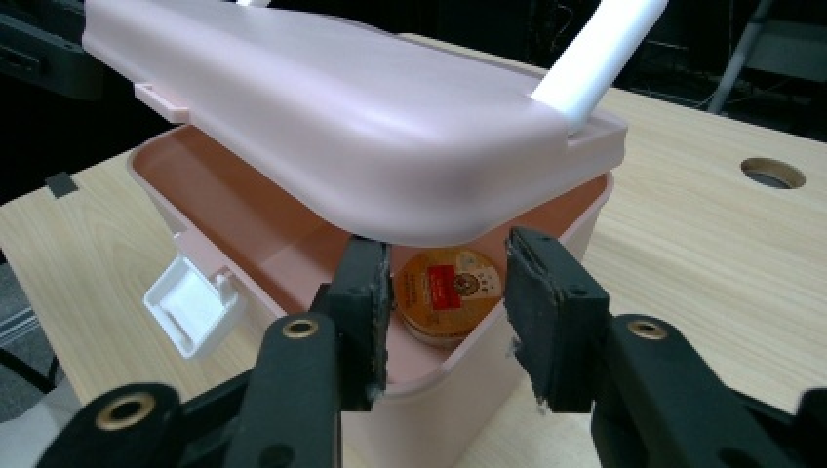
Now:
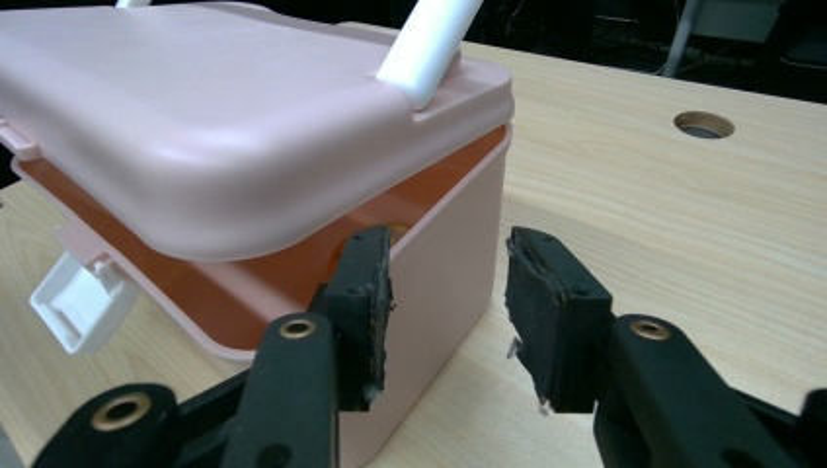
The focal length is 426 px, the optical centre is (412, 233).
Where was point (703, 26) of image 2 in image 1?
[757, 60]
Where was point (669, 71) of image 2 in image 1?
[718, 102]
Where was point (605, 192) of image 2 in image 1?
[668, 233]
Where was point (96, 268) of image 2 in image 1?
[217, 280]
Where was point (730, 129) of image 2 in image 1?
[800, 180]
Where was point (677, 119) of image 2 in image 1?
[744, 164]
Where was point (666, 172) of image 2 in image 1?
[731, 219]
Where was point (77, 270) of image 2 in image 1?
[184, 274]
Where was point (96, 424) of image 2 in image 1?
on the gripper
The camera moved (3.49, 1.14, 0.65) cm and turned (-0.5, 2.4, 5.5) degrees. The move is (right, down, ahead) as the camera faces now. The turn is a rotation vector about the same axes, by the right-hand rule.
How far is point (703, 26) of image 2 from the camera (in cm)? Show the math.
Same point in image 1: (757, 60)
Lens distortion: small
Corrected for the turn = (757, 60) rotated by (0.5, -2.4, -5.5) degrees = (712, 31)
Shift in x = 712 − 703 = 9 px, too small to triangulate
Depth by eye ≈ 139.4 cm
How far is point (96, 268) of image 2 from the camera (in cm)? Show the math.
Same point in image 1: (217, 280)
Lens distortion: small
Corrected for the turn = (217, 280) rotated by (0.5, -2.4, -5.5) degrees = (201, 297)
Shift in x = 201 − 96 = 105 px
Pixels from centre = 201 − 412 = -211 px
Depth = (focal length × move right − pixels from centre × move ahead) / shift = (426 × 3.49 − (-211) × 0.65) / 105 = (1486.74 − (-137.15)) / 105 = 1623.89 / 105 = 15.5 cm
